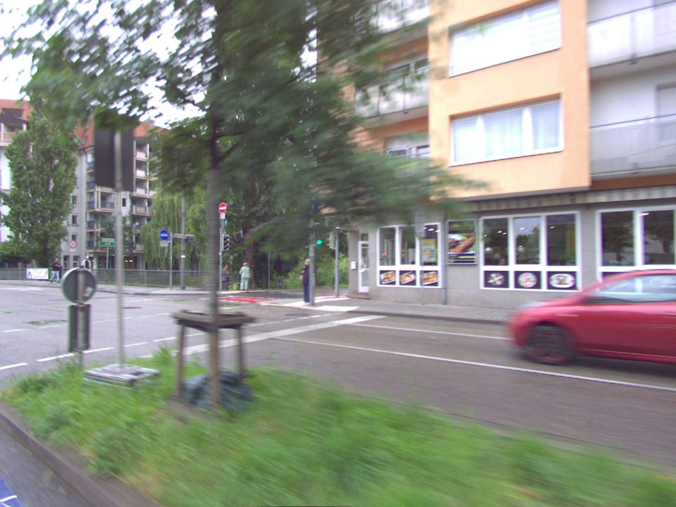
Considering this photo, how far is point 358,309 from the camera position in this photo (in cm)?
1546

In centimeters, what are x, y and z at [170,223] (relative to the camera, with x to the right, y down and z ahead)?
(-2321, -406, 5686)

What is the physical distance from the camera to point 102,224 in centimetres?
5390

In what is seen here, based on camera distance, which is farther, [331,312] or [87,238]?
[87,238]

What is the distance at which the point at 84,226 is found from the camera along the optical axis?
193 feet

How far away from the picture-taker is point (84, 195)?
194ft

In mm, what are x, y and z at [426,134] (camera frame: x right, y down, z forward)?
(605, -789, 2928)

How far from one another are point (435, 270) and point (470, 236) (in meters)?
12.6

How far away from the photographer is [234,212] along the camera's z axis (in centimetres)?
2568

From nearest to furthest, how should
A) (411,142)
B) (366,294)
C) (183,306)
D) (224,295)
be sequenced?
(411,142) → (183,306) → (366,294) → (224,295)

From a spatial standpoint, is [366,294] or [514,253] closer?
[514,253]

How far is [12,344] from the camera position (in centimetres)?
762

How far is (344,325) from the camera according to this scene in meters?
11.4

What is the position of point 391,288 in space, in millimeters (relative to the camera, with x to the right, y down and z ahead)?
(2058, 1307, 16420)

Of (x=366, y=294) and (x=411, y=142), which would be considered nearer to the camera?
(x=411, y=142)

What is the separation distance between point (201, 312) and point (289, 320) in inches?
150

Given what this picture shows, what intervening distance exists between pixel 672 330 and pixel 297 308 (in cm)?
1189

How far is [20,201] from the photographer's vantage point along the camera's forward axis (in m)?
43.2

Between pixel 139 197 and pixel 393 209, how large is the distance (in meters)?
67.7

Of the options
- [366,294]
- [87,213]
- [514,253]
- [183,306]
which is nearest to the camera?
[514,253]

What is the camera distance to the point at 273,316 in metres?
13.5

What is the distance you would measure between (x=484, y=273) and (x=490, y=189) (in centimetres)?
1214

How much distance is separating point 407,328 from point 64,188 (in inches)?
1904
